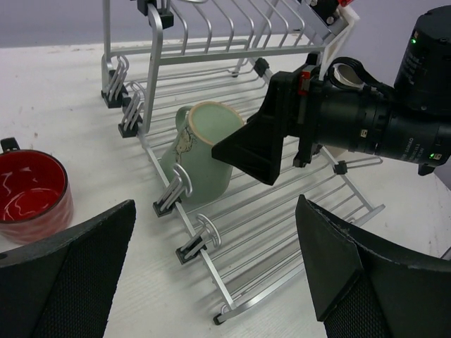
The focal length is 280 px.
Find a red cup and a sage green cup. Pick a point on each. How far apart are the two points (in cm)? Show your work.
Red cup: pixel (36, 204), depth ≈ 35.1 cm
Sage green cup: pixel (206, 123), depth ≈ 32.6 cm
Difference across the image ≈ 24.3 cm
Depth difference = 35.1 − 32.6 = 2.5 cm
Distance = √(difference across the image² + depth difference²) = √(24.3² + 2.5²) = 24.4 cm
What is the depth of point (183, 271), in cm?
37.6
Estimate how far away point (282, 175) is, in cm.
52.6
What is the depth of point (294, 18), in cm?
86.5
